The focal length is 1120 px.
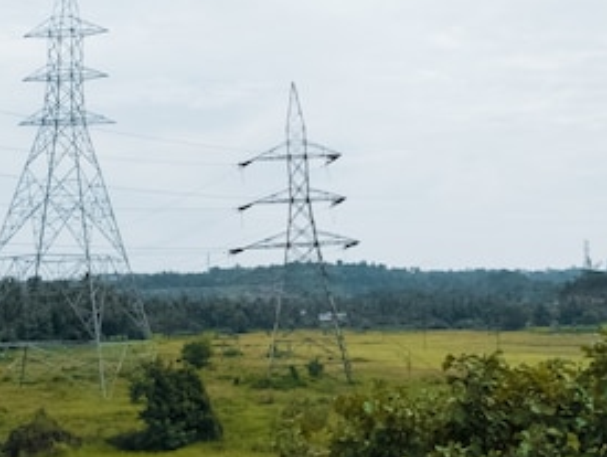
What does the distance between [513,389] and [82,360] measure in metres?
54.4

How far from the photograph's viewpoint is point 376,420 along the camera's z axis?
9.27 metres

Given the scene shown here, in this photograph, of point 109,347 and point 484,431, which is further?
point 109,347

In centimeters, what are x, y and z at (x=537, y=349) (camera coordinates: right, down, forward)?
(1635, 846, 7868)

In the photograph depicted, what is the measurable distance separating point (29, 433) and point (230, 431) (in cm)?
728

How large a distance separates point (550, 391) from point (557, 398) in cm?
14

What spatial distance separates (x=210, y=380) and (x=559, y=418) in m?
50.4

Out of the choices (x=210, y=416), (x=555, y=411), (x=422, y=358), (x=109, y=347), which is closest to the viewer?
(x=555, y=411)

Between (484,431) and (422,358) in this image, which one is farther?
(422,358)

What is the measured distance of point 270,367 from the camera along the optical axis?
58.2 meters

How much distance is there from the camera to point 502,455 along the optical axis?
8.36 metres

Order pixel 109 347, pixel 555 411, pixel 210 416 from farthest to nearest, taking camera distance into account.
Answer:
pixel 109 347 → pixel 210 416 → pixel 555 411

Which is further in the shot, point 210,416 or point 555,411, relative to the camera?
point 210,416

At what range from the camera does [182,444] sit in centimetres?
3859

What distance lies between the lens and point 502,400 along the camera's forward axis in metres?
8.73

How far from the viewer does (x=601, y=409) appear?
319 inches

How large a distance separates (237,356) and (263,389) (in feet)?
72.6

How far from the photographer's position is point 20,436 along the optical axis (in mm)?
37283

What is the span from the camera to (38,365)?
64.6 meters

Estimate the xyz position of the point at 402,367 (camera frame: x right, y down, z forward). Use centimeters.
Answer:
(618, 862, 7014)

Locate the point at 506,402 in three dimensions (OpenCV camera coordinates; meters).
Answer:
(1.57, 1.34, 8.72)

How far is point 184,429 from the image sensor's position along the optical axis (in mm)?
38933

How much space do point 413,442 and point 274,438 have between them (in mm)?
1189
